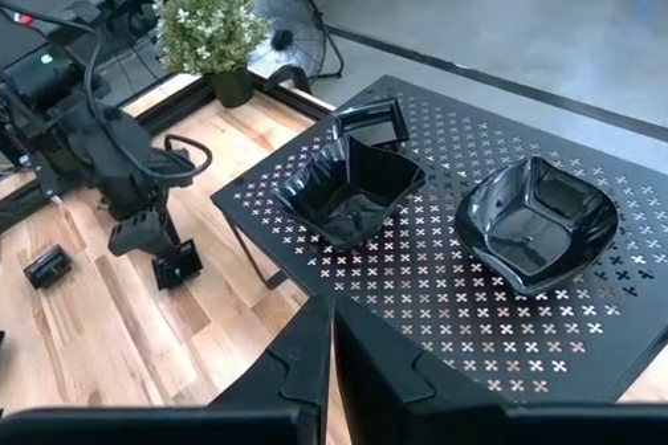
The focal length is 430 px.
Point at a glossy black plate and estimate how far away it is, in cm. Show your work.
Location: (538, 217)
Edge pixels: (491, 176), (583, 268)
Apparent size = √((583 − 491)² + (268 − 176)²) = 130 px
Actual size ≈ 7.8 cm
Distance from the camera = focal length × actual size ÷ apparent size = 430 × 7.8 ÷ 130 = 25.8 cm
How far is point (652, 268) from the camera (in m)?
0.25
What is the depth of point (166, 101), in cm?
85.9
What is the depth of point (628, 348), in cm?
22.5
